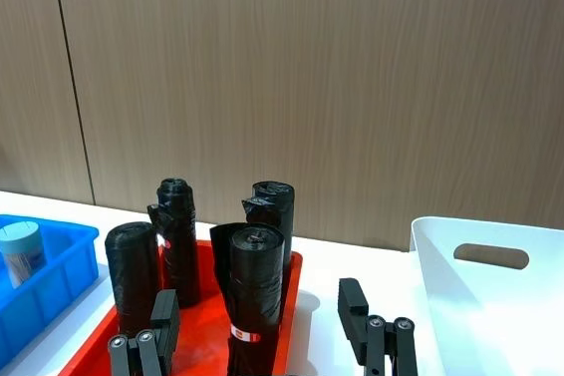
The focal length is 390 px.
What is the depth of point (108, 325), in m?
0.363
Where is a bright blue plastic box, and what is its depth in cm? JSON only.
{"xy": [10, 315], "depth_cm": 40.3}
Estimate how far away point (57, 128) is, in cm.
72.8
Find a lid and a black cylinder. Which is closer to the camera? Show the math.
Lid: pixel (19, 237), depth ≈ 48.7 cm
Black cylinder: pixel (130, 243), depth ≈ 32.9 cm
Depths: 32.9 < 48.7
Closer: black cylinder
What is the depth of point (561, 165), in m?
0.498
